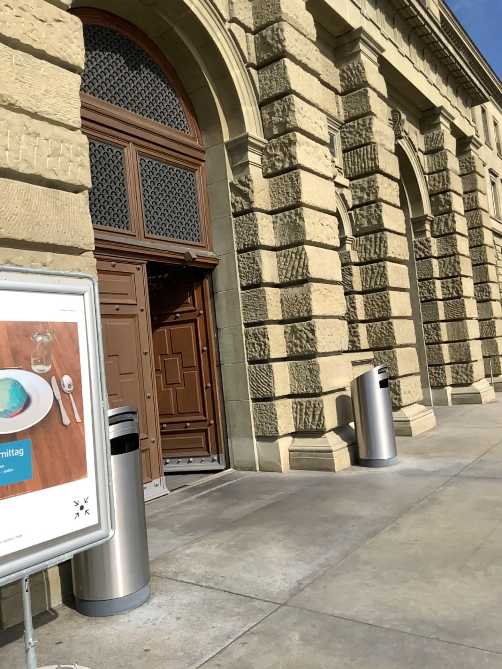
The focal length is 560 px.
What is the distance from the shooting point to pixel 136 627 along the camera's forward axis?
3146mm

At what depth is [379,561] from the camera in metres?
3.83

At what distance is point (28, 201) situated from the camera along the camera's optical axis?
4055 mm

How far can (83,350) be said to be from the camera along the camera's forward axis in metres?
2.88

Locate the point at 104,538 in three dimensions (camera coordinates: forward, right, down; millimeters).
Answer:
(2926, -766, 1114)

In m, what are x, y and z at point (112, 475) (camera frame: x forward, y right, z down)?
(2.96, -0.73, 0.79)

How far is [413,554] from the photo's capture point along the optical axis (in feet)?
12.7

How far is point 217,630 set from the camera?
121 inches

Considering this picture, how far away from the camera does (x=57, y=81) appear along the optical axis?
174 inches

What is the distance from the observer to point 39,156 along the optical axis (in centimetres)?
416

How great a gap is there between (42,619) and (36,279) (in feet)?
6.86

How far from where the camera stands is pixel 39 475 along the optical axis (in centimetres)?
263

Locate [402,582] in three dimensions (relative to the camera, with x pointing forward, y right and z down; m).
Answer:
(3.50, 0.96, 1.61)

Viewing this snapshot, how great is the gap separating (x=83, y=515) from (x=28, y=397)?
2.23 ft
